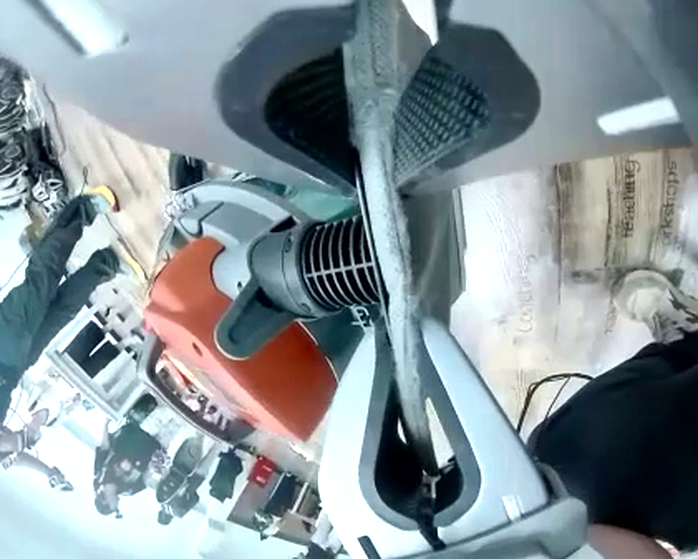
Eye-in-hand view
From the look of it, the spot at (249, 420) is 8.9 inches from the camera.
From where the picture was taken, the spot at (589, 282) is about 15.5 inches away.
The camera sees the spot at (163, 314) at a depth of 6.5 inches.
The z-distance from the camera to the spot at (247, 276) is 6.3 inches.
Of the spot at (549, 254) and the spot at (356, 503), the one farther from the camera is the spot at (549, 254).
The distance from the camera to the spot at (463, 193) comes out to 17.1 inches.
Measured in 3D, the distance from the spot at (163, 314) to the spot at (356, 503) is 7.0 inches.
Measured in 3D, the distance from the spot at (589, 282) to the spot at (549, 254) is 4.6 inches.
